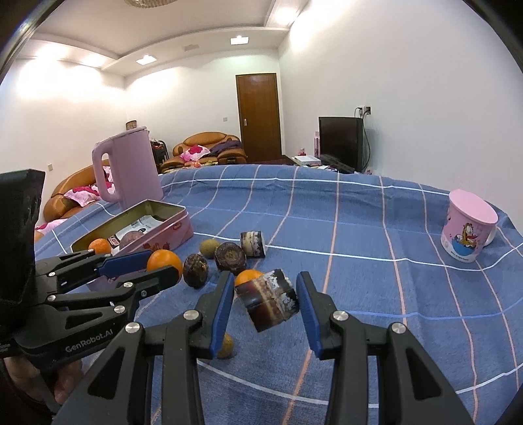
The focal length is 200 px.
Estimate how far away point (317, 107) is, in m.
2.225
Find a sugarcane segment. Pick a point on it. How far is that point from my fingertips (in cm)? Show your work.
Where the fingertips would meet: pixel (265, 280), depth ≈ 12.9 cm
Sugarcane segment: pixel (267, 300), depth ≈ 10.6 cm
Ahead = object depth − fingertip depth = 10.6 − 12.9 = -2.3 cm
Right of the fingertips ≈ 0.1 cm
Down from the fingertips ≈ 0.5 cm
Total distance = √(ahead² + right² + down²) = √((-2.3)² + 0.1² + 0.5²) = 2.4 cm
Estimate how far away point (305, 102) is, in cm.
258.5
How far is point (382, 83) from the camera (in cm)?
99.6
